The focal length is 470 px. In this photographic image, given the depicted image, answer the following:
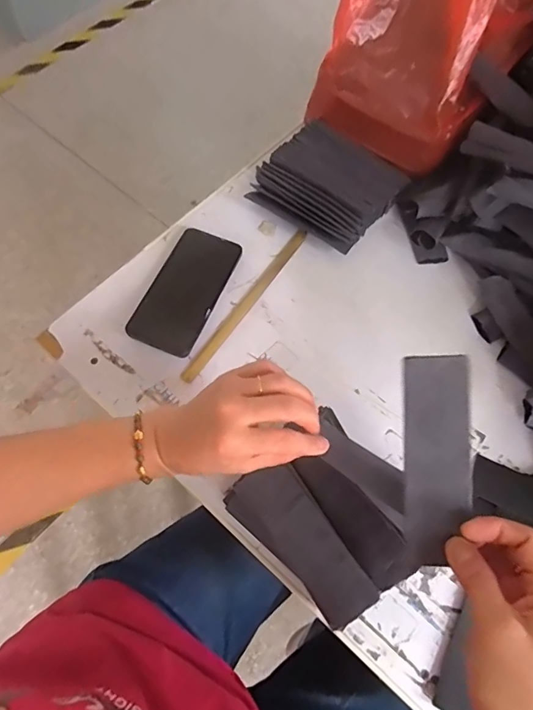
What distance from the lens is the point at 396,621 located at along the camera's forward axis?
1.465ft

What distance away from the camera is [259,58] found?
2243mm

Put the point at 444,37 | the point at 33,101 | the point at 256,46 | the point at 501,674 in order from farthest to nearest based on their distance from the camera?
the point at 256,46
the point at 33,101
the point at 444,37
the point at 501,674

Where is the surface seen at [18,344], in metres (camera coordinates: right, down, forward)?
(-0.708, -0.029, 1.355)

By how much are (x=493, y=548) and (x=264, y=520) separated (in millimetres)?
190

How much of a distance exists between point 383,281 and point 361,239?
2.52 inches

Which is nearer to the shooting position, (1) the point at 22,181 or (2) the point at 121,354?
(2) the point at 121,354

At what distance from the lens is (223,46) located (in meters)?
2.17

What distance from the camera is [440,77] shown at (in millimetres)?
530

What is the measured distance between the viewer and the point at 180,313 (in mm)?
540

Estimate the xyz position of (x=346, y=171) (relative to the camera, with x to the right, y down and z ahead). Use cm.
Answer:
(10.5, -24.1, 62.3)

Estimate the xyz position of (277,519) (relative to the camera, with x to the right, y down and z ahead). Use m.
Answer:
(0.010, 0.149, 0.431)

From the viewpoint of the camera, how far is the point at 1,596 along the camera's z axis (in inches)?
43.95

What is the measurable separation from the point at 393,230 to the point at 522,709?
50.6 centimetres

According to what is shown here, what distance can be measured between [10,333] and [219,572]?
3.771 ft

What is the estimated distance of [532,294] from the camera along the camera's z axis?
1.771 feet

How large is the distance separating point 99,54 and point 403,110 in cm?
182.0

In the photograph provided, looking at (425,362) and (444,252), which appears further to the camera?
(444,252)

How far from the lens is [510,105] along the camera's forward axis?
0.58m

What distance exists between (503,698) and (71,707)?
249mm

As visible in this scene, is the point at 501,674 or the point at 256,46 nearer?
the point at 501,674

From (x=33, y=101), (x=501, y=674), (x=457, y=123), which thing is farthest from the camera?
(x=33, y=101)

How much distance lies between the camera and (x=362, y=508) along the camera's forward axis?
426 millimetres
